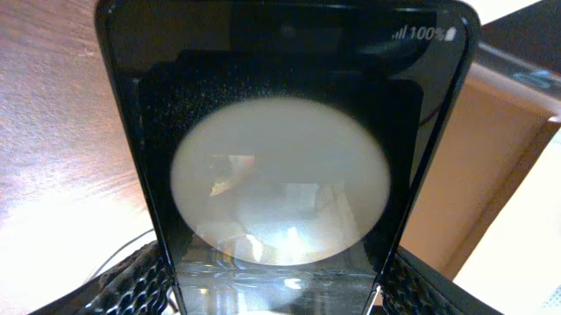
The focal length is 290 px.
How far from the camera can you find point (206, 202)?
7.6 cm

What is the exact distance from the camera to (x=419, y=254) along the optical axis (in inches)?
35.09

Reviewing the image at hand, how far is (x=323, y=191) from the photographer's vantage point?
2.91 inches

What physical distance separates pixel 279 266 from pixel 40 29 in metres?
0.215

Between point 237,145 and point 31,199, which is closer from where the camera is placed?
point 237,145

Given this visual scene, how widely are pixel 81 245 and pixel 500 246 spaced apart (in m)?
2.293

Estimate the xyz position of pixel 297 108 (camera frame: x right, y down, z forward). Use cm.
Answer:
(0.4, -1.1, 6.3)

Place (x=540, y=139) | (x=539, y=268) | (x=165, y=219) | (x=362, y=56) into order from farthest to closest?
(x=539, y=268) → (x=540, y=139) → (x=165, y=219) → (x=362, y=56)

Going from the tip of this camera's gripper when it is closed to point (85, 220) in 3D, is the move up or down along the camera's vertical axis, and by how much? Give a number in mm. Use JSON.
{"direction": "down", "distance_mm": 37}

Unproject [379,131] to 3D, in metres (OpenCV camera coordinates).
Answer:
(0.023, -0.006, 0.066)

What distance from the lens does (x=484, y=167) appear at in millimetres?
815

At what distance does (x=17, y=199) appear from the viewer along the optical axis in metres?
0.224

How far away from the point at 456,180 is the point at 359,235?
901 mm

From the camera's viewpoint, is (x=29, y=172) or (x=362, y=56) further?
(x=29, y=172)

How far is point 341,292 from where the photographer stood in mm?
96

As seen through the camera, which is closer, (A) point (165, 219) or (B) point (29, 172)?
(A) point (165, 219)

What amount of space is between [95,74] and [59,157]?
0.259 feet

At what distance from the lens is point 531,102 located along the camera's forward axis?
0.768m

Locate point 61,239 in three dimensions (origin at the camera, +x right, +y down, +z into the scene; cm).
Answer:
(-23.1, 8.6, 29.7)

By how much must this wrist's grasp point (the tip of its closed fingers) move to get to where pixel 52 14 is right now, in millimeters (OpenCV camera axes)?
(-149, -128, 89)

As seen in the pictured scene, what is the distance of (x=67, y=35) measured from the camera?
0.656 feet

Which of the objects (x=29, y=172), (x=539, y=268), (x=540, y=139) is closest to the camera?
(x=29, y=172)

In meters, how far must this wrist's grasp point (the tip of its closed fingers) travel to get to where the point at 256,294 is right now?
0.015

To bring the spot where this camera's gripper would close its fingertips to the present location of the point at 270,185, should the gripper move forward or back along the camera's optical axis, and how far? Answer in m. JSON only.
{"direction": "back", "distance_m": 0.022}

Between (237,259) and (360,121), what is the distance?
0.182ft

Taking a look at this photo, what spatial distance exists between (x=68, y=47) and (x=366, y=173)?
237mm

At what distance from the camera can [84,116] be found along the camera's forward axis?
9.82 inches
